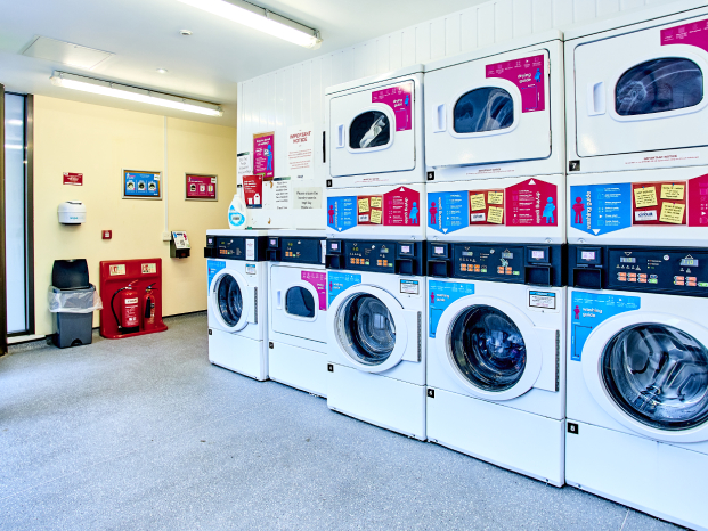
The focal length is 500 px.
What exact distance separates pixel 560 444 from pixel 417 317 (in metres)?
0.98

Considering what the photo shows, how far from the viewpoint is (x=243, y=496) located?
234cm

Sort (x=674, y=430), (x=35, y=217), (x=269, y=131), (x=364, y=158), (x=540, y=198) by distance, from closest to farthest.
(x=674, y=430) < (x=540, y=198) < (x=364, y=158) < (x=269, y=131) < (x=35, y=217)

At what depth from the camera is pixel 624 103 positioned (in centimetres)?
219

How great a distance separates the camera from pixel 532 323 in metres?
2.41

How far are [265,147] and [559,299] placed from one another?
3.03m

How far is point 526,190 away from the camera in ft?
8.01

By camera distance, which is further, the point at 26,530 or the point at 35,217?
the point at 35,217

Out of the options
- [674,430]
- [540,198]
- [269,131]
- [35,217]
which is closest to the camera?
[674,430]

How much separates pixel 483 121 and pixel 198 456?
2417 mm

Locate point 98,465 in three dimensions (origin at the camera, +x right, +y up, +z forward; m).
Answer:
(-1.38, -1.08, 2.65)

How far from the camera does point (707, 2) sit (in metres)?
1.94

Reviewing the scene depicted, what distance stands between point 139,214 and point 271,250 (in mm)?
3217

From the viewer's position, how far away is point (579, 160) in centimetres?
229

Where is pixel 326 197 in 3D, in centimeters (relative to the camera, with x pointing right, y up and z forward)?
(-18, 46, 339)

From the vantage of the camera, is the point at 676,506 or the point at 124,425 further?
the point at 124,425

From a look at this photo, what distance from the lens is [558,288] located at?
2.34 m

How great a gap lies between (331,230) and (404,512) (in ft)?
5.98

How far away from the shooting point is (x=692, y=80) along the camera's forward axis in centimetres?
204

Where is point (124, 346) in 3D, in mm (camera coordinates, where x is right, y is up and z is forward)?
(-2464, -882, 5313)

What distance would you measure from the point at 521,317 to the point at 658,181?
834 mm

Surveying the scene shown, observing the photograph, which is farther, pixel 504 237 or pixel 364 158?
pixel 364 158

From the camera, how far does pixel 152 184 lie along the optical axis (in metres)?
6.42
